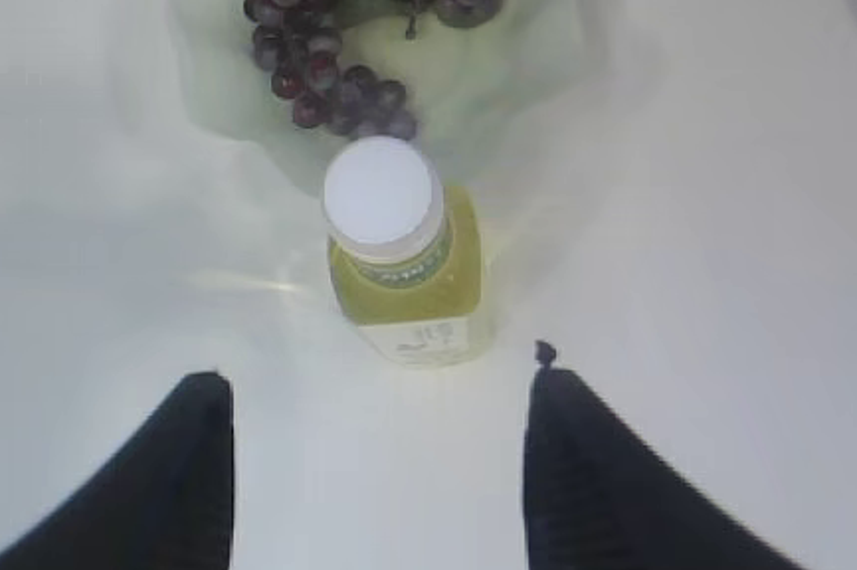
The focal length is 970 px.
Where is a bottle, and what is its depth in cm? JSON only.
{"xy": [404, 248], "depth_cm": 32.3}
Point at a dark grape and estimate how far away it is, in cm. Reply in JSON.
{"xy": [311, 107], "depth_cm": 53.1}
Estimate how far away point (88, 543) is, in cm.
8.1
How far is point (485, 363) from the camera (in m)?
0.502
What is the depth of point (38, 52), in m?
0.605
